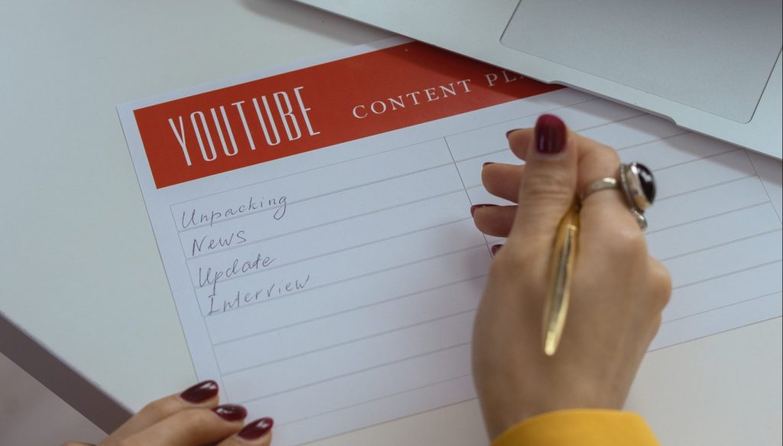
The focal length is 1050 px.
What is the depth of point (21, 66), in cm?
59.9
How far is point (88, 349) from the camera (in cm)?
53.6
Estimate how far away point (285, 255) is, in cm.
55.4
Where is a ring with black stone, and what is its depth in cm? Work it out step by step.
Location: (629, 188)
Endpoints: (593, 181), (654, 196)
Size in pixels = √((654 - 593)² + (196 - 181)²) = 63 px
Real size ≈ 2.8 cm
Distance from the camera = focal length · real size / size in pixels = 1050 · 2.8 / 63 = 46.7 cm
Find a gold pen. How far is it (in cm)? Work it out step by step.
Location: (560, 279)
Endpoints: (548, 354), (575, 197)
Size in pixels = √((575 - 548)² + (354 - 197)²) = 159 px
Real size ≈ 6.7 cm
Distance from the camera = focal length · real size / size in pixels = 1050 · 6.7 / 159 = 44.2 cm
